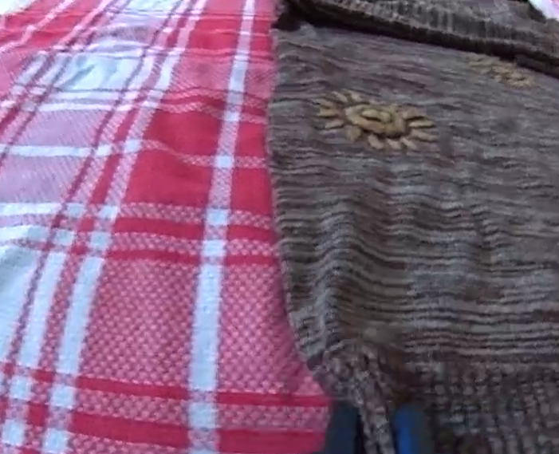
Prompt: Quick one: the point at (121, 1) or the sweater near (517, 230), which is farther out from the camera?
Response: The point at (121, 1)

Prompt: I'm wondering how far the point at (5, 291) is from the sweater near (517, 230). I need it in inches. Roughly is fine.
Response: About 7in

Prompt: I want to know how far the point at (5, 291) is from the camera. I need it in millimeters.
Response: About 138mm

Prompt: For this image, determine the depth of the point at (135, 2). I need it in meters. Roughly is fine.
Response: About 0.36m

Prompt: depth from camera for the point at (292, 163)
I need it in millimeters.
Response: About 189mm

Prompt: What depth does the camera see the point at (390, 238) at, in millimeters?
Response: About 161mm

